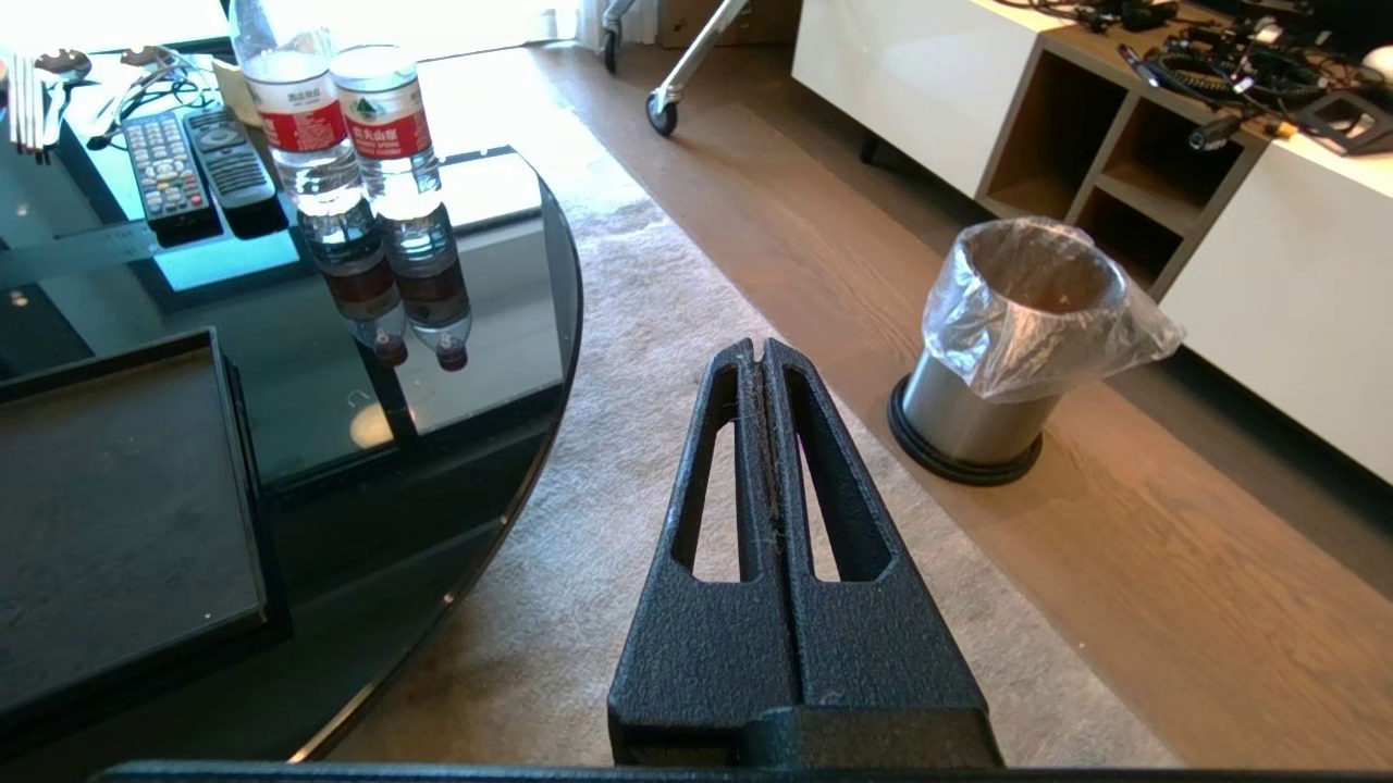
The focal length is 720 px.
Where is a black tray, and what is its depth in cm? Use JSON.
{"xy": [108, 511], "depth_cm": 37.8}
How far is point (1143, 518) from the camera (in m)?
0.99
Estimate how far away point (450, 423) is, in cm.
45.6
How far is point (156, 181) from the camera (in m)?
0.60
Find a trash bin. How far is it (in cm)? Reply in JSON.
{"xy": [1012, 348], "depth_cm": 79.2}
